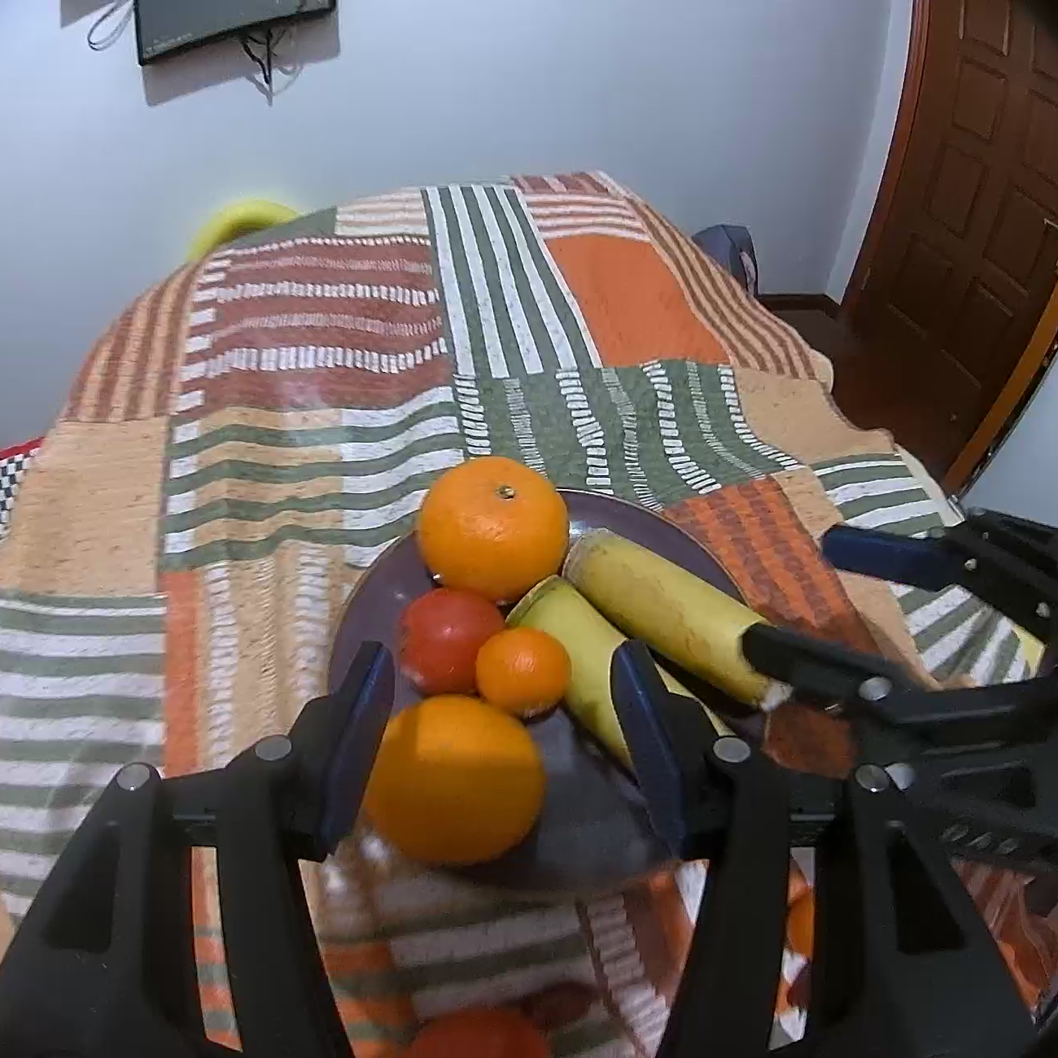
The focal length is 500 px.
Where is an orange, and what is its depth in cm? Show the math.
Location: (492, 523)
Edges: (422, 505), (566, 550)
Apparent span = sqrt((566 - 422)^2 + (550 - 505)^2) = 151 px
Physical span ≈ 6.3 cm
Distance = focal length * physical span / apparent span = 500 * 6.3 / 151 = 20.9 cm
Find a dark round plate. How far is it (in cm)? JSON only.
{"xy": [592, 842], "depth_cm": 15.8}
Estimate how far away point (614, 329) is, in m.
0.351
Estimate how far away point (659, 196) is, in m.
1.136
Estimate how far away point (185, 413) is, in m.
0.267
